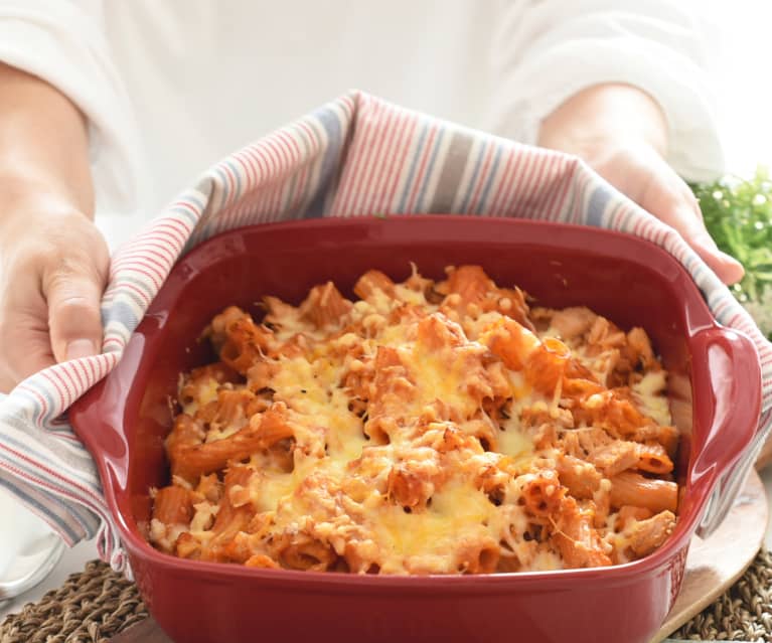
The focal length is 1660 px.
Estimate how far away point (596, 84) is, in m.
0.91
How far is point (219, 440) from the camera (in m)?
0.69
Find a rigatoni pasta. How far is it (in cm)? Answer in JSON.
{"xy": [419, 435], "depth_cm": 66.3}
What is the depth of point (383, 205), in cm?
80.4
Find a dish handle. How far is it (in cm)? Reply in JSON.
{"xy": [725, 418], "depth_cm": 65.4}
